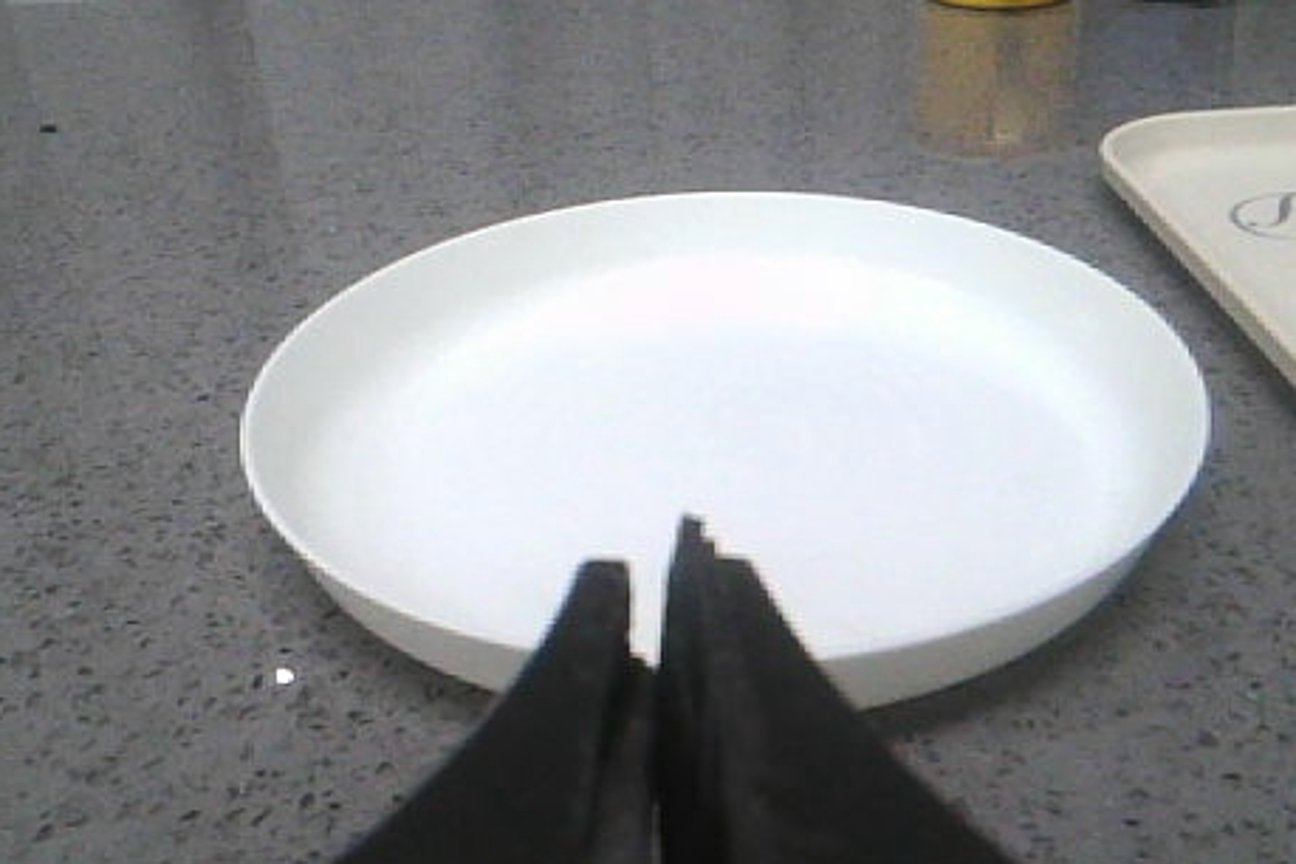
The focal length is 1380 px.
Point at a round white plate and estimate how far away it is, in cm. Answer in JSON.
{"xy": [727, 419], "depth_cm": 29.2}
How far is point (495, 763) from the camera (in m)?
0.084
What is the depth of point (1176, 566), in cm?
24.0
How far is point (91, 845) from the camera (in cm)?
19.3
